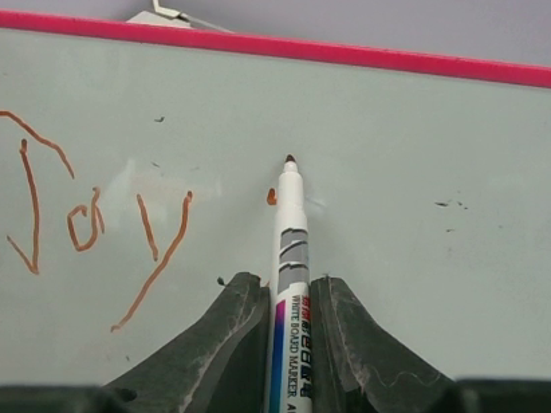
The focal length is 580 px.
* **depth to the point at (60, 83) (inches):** 8.6
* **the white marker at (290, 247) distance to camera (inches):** 5.8
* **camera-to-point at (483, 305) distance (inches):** 8.2
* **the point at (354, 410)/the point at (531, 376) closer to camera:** point at (354, 410)
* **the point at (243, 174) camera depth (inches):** 8.4
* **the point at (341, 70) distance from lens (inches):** 7.7
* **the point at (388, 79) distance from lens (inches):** 7.6
